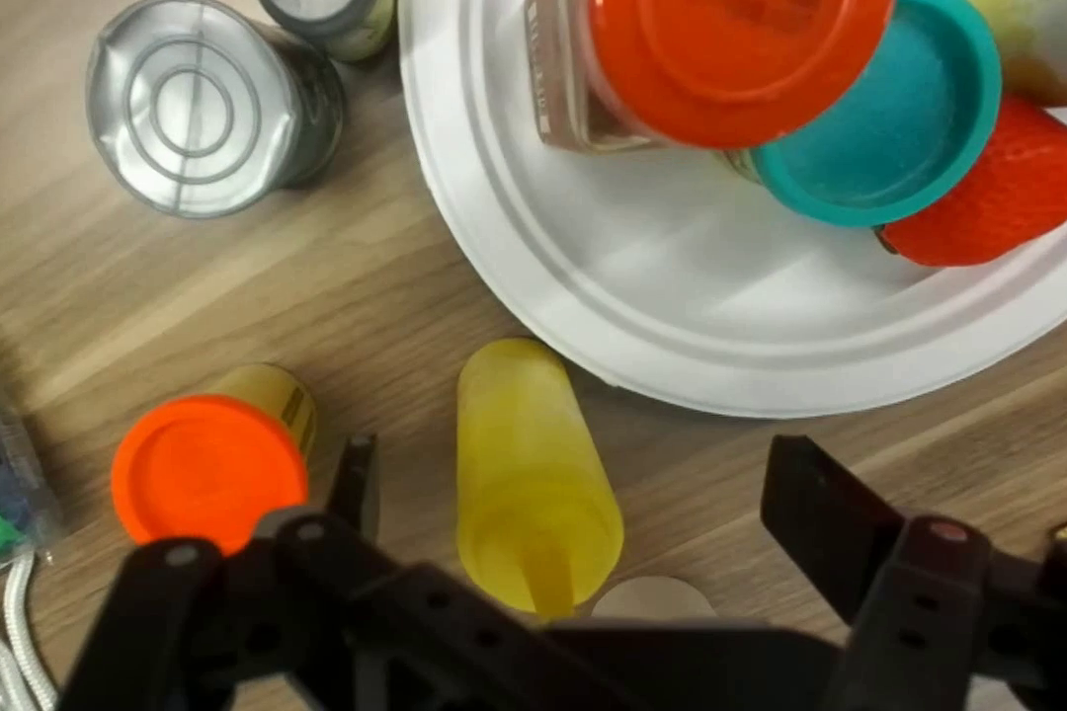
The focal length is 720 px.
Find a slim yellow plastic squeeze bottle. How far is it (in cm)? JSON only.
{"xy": [537, 510], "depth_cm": 14.6}
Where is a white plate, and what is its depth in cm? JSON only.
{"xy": [739, 309], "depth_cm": 21.9}
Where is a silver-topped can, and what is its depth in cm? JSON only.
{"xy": [217, 102], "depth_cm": 15.1}
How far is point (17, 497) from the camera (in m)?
0.222
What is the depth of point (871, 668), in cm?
7.8
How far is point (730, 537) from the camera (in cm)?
24.8
